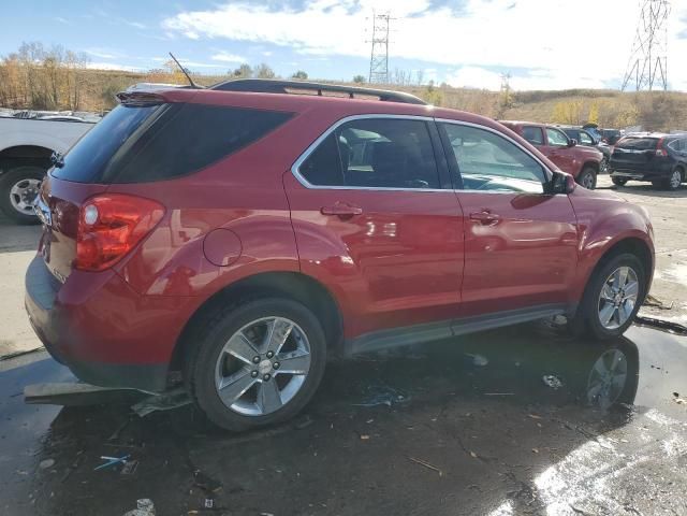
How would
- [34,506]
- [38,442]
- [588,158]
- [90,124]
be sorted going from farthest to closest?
[588,158] → [90,124] → [38,442] → [34,506]

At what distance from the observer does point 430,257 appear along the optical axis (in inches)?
140

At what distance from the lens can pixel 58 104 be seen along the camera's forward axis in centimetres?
5978

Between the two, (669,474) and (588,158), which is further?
(588,158)

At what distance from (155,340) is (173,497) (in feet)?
2.39

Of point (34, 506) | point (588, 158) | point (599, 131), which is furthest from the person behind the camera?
point (599, 131)

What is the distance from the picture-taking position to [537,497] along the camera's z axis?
2.78m

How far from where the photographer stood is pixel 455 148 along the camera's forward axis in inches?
151

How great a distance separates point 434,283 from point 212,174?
1.53 m

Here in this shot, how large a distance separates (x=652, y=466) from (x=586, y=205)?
6.61 ft

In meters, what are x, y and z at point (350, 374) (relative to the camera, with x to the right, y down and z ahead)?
(0.05, 0.81, 4.05)

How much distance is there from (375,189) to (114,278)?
59.0 inches

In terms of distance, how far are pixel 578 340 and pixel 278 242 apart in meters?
3.07

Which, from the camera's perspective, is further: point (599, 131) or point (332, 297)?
point (599, 131)

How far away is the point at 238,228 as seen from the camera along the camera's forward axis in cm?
290

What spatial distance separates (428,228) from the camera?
139 inches

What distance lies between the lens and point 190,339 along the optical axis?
2980 mm

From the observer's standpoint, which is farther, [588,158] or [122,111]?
[588,158]

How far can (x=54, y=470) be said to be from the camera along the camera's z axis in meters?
2.83

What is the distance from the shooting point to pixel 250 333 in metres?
3.17

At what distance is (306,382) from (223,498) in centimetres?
83

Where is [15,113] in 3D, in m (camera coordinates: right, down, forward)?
(-5.29, -2.33, 9.38)

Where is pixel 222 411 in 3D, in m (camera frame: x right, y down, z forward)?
(-0.64, 0.81, 3.08)
